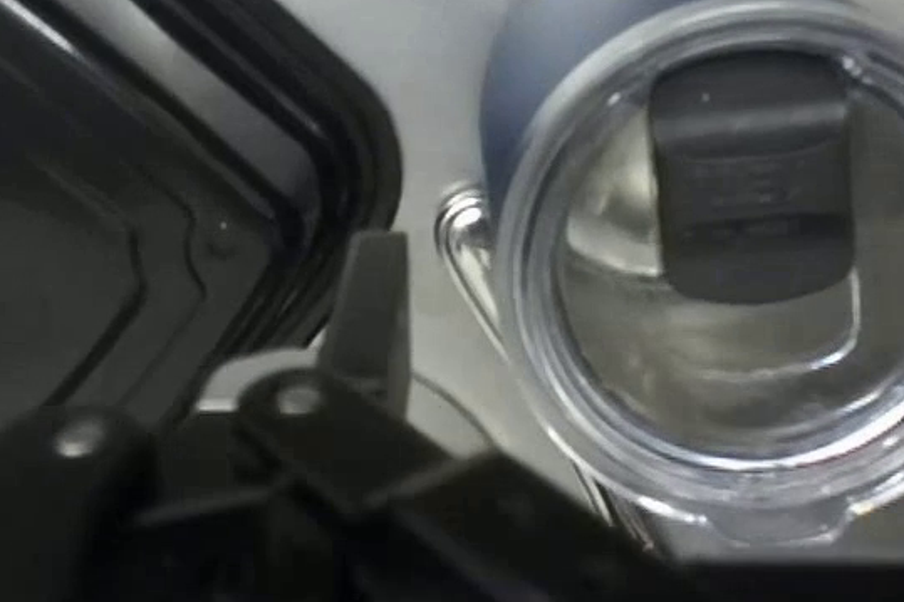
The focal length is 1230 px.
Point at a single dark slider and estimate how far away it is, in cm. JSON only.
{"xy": [755, 173], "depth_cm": 20.5}
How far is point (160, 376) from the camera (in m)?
0.26
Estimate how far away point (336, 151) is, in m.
0.28
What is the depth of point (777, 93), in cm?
20.5
